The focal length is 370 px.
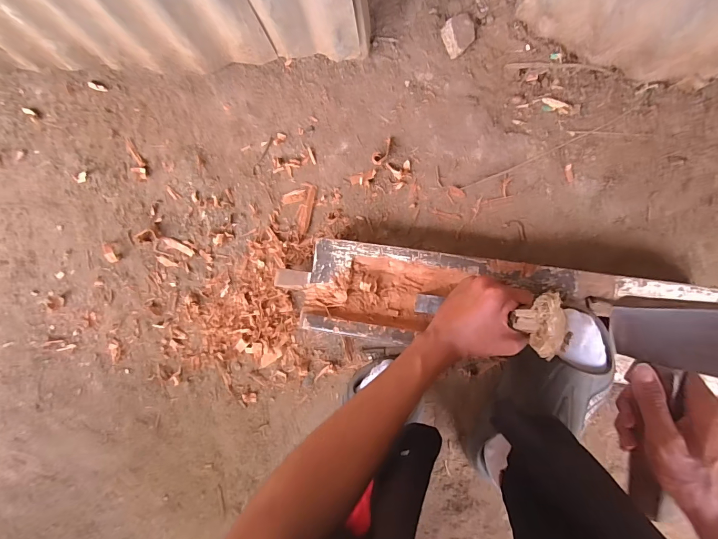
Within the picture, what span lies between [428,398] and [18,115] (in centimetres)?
82.7

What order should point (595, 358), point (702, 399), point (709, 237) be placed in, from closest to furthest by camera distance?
point (702, 399) < point (595, 358) < point (709, 237)

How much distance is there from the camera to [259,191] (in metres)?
0.597

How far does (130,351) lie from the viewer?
2.036 ft

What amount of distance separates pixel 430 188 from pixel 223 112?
35.7 cm

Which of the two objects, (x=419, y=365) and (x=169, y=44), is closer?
(x=419, y=365)

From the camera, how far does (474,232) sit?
556 mm

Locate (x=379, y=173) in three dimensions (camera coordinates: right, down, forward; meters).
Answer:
(0.032, -0.149, 0.571)

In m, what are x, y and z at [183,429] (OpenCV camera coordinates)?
(-0.292, 0.265, 0.609)

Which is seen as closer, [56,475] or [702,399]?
[702,399]

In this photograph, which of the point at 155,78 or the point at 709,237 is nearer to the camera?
the point at 709,237

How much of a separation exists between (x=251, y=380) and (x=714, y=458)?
55.1 centimetres

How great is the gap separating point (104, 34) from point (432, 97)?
485 millimetres

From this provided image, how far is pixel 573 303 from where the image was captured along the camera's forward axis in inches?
19.06

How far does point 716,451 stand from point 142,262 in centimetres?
74.9

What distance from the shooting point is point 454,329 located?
424 mm

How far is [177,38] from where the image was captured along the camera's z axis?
50.5cm

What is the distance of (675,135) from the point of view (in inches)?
21.09

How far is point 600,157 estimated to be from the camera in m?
0.542

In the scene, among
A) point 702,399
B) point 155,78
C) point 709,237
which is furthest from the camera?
point 155,78

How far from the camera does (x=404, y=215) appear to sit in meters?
0.569

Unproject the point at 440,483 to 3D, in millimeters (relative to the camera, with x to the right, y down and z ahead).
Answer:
(125, 327, 560)

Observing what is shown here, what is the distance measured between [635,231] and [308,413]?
558mm
